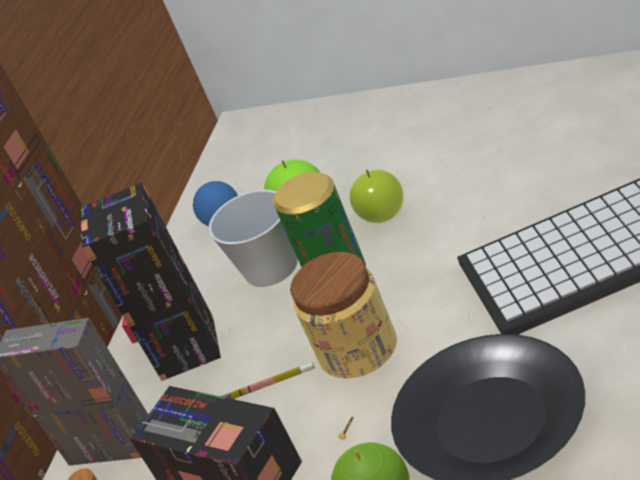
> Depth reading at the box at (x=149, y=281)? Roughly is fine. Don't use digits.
One hundred fourteen centimetres
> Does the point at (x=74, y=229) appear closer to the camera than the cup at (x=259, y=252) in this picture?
No
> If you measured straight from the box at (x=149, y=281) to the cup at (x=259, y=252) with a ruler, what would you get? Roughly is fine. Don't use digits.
Fifteen centimetres
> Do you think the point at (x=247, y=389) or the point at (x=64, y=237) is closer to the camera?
The point at (x=247, y=389)
